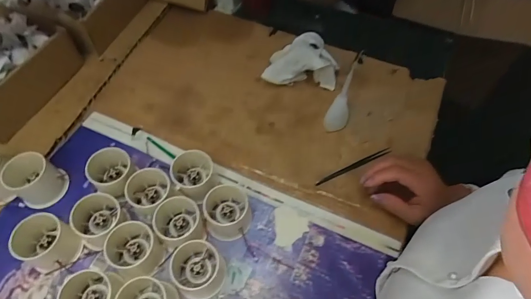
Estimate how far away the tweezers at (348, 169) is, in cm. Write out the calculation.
Edges: (315, 184), (389, 148)
Real size across the view ~ 11.5 cm
Size in the image = sqrt((389 - 315)**2 + (184 - 148)**2) = 82 px
Focal length ~ 330 px
Distance from the camera = focal length * real size / size in the image = 330 * 11.5 / 82 = 46.3 cm
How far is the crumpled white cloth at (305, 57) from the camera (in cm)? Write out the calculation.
Edges: (265, 69), (339, 68)
Real size across the view ~ 12.0 cm
Size in the image = sqrt((339 - 265)**2 + (69 - 68)**2) = 74 px
Distance from the camera = focal length * real size / size in the image = 330 * 12.0 / 74 = 53.5 cm
